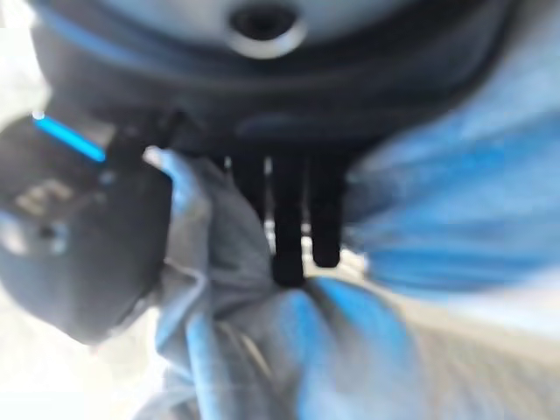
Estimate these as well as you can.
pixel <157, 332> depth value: 6.0 centimeters
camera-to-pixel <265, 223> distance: 10.0 centimeters
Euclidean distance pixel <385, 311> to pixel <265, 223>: 5.1 centimeters
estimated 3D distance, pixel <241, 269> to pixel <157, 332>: 2.7 centimeters
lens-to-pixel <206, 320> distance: 6.4 centimeters
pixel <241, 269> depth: 7.9 centimeters
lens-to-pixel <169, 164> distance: 7.0 centimeters
